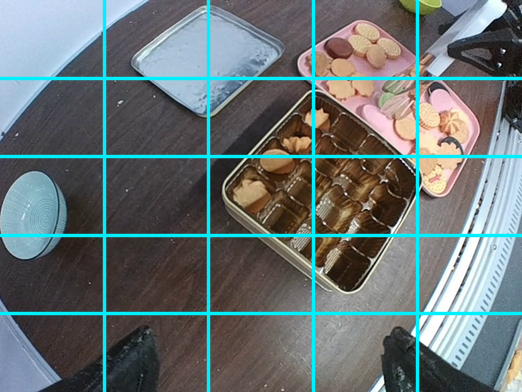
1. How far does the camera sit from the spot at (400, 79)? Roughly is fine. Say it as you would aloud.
Thirty-two centimetres
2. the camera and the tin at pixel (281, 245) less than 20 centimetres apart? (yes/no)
No
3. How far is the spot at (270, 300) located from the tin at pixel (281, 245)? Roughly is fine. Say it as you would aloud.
Eight centimetres
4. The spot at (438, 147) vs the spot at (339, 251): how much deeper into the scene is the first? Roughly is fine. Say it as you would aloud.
Five centimetres
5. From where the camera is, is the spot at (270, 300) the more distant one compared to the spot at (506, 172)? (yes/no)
No
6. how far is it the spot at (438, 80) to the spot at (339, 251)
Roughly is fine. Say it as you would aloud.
Thirty-seven centimetres
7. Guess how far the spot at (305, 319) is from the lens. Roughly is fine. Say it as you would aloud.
Thirty-one centimetres
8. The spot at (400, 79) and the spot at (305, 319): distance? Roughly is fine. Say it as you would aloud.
Thirty-three centimetres
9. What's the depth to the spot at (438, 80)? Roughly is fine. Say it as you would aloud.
Forty centimetres
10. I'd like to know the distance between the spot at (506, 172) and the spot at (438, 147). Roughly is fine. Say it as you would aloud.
Twenty centimetres
